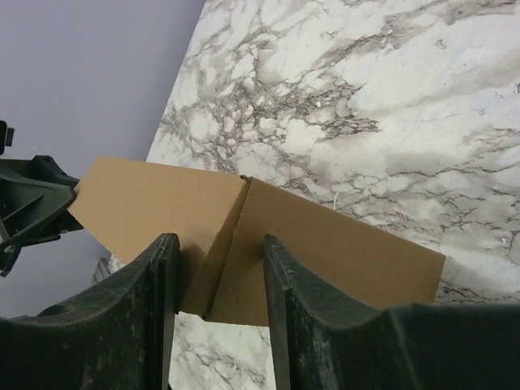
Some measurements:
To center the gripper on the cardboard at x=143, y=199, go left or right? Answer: Hmm, left.
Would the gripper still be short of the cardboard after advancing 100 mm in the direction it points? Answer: No
